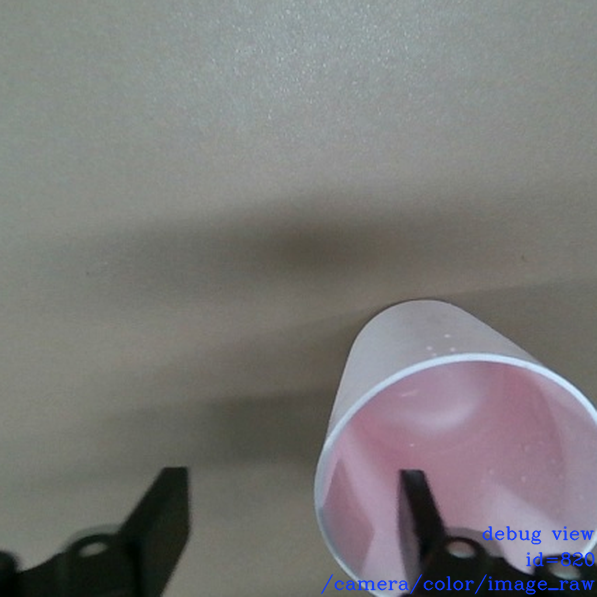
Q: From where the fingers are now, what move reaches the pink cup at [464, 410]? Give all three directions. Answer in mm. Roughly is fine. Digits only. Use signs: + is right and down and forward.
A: (+63, -12, +46)
